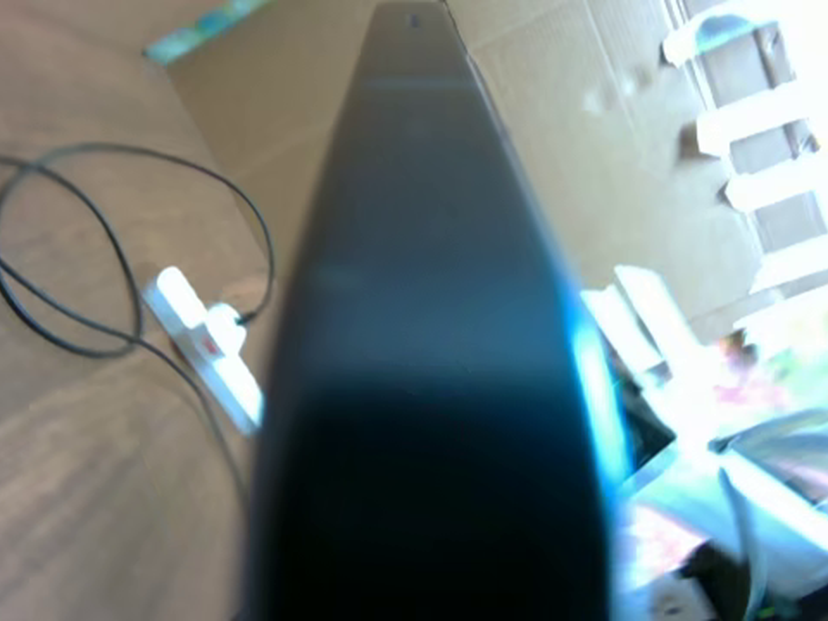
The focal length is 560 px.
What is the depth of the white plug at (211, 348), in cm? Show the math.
Real span ≈ 6.8 cm
Edges: (191, 363), (243, 326)
Apparent span = sqrt((243 - 191)^2 + (363 - 326)^2) = 64 px
Depth = focal length * real span / apparent span = 560 * 6.8 / 64 = 59.5 cm
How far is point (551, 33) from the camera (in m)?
0.863
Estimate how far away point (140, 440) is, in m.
0.478
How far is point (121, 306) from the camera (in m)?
0.536
